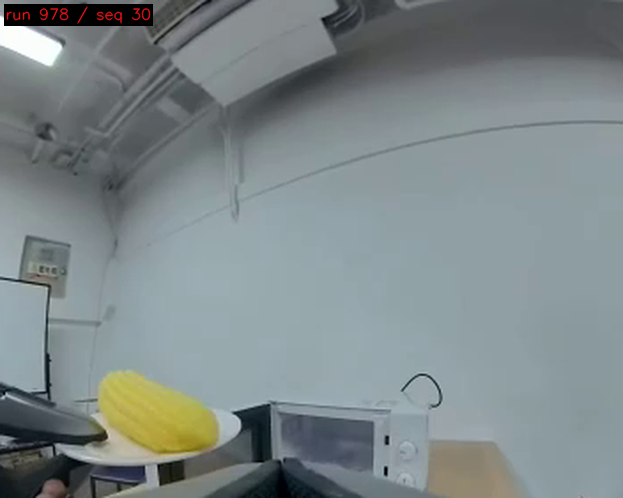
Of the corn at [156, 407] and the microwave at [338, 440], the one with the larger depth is the microwave.
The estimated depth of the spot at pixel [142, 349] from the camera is 177.2 cm.
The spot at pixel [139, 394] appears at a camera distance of 17.1 cm.
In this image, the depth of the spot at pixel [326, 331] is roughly 119.1 cm.
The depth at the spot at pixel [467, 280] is 101.8 cm.
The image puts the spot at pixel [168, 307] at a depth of 175.2 cm.
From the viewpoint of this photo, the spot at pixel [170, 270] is 186.2 cm away.
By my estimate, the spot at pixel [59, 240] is 199.9 cm from the camera.
